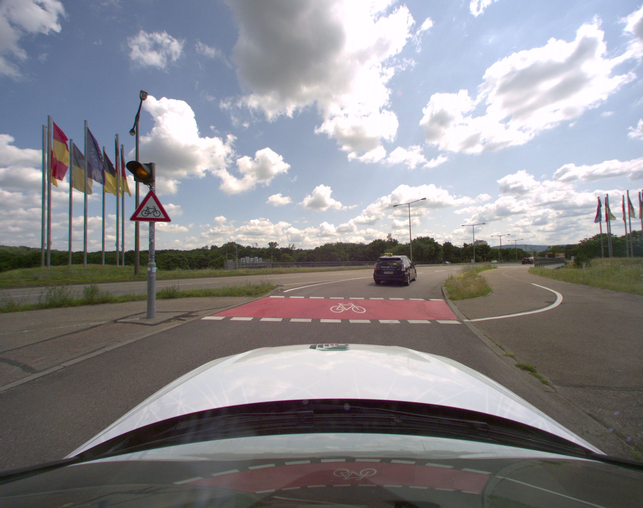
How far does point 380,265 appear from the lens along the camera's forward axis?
12130 mm

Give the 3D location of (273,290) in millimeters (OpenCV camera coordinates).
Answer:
(-2088, 1455, 9471)

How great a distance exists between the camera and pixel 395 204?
133ft

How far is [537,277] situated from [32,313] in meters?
20.5

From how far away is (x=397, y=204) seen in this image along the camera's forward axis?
40.5 m

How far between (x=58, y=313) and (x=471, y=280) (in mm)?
13815

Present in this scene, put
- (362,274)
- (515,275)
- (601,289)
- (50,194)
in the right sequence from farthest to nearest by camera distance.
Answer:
(50,194)
(362,274)
(515,275)
(601,289)

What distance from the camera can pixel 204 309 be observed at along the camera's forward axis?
657 cm

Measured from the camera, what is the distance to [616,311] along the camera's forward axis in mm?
5770

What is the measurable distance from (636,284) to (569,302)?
3.64 m

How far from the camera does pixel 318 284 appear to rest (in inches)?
495

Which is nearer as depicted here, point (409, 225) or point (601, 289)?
point (601, 289)

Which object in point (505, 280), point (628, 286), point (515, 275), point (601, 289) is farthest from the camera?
point (515, 275)

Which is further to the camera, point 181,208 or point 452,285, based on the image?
point 452,285

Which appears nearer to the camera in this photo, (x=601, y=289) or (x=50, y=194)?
(x=601, y=289)

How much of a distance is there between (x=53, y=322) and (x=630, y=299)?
14396 millimetres

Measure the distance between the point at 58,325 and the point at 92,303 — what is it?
1947mm

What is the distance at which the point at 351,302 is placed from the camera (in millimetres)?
7787

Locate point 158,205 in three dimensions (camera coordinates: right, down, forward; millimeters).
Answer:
(-3898, -1090, 5589)

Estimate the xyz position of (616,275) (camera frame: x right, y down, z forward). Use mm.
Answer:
(14536, 1121, 12058)

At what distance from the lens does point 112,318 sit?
17.5 feet

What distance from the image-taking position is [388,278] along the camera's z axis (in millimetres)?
11769

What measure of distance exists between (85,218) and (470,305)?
4259 cm
